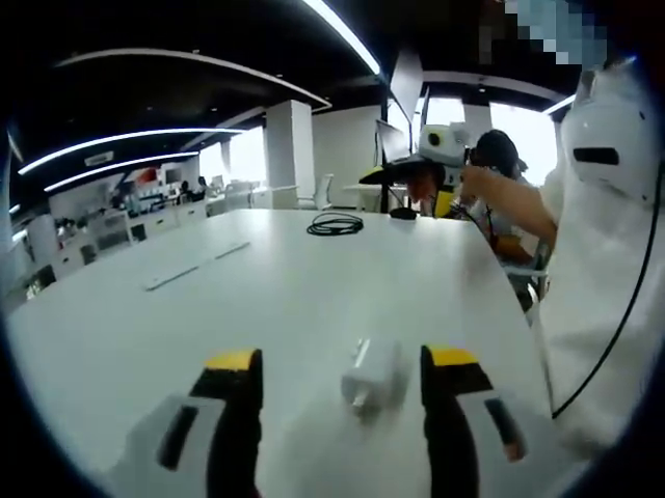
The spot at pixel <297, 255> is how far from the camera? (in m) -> 0.444m.
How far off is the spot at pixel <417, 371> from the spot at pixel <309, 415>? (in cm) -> 9.7cm.
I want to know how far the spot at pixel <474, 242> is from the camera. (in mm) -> 460mm.
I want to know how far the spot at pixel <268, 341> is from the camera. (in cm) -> 20.7cm.
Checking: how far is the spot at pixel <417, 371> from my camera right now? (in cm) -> 15.9cm.
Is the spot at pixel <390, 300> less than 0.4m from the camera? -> Yes.
